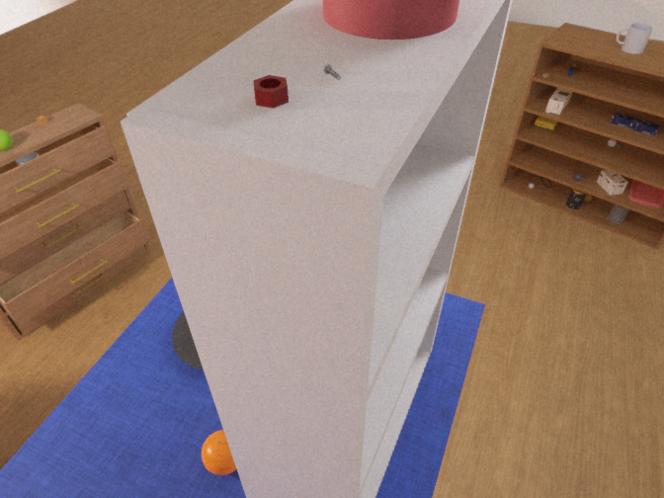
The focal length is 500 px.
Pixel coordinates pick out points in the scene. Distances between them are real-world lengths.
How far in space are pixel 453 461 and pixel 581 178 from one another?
1.607 meters

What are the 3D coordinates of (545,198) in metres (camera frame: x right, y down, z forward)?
(1.160, -0.276, 2.748)

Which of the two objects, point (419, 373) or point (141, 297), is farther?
point (141, 297)

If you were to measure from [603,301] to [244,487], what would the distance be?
6.782ft

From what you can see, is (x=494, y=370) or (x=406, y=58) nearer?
(x=406, y=58)

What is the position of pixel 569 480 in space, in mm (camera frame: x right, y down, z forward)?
(792, 773, 1691)

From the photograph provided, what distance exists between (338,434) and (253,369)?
0.298 feet

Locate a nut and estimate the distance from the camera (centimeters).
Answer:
(272, 95), 28.4 centimeters

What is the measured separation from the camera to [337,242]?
26.8cm

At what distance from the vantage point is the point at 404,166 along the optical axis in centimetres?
61.2

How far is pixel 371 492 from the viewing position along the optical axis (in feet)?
2.444

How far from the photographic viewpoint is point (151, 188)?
30.8 centimetres

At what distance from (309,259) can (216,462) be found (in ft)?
1.889

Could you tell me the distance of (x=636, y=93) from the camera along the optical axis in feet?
7.434

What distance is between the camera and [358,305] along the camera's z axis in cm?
29.6

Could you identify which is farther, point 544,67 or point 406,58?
point 544,67

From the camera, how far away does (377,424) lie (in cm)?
59.8

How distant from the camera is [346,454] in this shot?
0.441 metres
